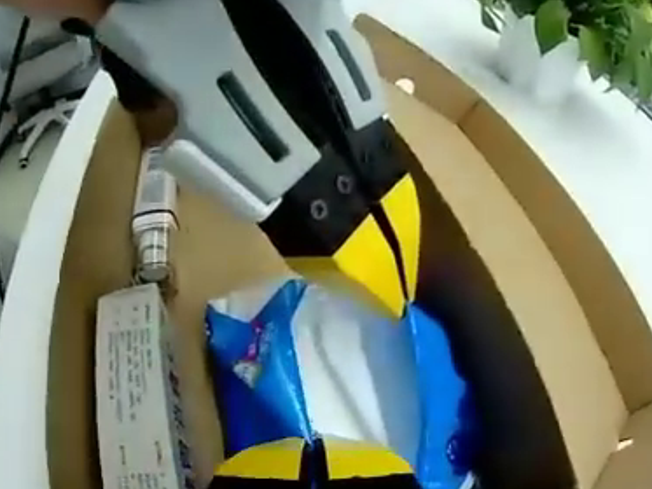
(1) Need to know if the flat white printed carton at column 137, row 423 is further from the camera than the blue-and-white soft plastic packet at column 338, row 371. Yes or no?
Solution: No.
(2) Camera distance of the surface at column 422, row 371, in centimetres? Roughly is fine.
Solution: 13 cm.
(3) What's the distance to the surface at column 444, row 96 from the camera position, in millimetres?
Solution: 303 mm.
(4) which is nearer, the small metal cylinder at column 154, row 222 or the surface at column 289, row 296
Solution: The surface at column 289, row 296.
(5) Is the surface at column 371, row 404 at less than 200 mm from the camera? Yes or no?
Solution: Yes.
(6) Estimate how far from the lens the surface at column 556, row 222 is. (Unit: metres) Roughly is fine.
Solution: 0.24 m.
